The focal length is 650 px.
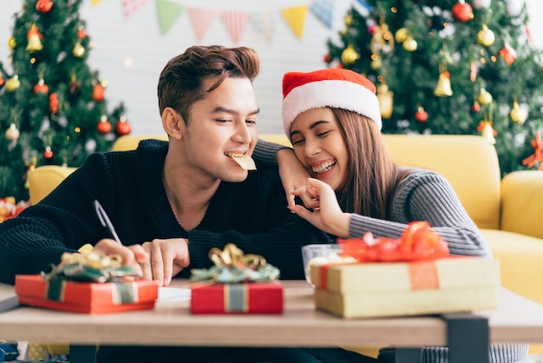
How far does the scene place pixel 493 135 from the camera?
3600 millimetres

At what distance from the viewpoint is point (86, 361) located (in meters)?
1.18

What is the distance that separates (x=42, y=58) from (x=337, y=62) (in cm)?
176

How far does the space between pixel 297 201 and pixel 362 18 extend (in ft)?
7.80

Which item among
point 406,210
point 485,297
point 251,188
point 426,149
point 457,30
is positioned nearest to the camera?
point 485,297

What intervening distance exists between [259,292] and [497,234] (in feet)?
7.07

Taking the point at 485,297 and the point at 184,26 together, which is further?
the point at 184,26

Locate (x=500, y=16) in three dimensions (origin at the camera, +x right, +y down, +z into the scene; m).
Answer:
(1.30, -0.94, 3.70)

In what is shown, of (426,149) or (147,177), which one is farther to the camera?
(426,149)

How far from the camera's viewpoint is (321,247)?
108 centimetres

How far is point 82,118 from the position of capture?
3.67m

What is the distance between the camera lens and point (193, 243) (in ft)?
4.47

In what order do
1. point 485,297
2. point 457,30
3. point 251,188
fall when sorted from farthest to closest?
point 457,30, point 251,188, point 485,297

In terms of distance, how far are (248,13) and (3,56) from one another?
1.69m

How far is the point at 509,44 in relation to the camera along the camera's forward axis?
3650mm

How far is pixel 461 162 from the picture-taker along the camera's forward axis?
10.2 feet

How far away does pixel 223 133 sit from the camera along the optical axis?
172 centimetres

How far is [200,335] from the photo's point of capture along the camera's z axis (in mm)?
795

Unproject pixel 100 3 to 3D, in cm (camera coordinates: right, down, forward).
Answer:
(-119, -123, 453)

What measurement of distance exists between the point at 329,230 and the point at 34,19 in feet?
9.57

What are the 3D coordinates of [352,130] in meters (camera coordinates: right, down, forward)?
(0.22, -0.14, 1.78)

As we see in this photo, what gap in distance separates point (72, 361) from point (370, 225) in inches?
24.3
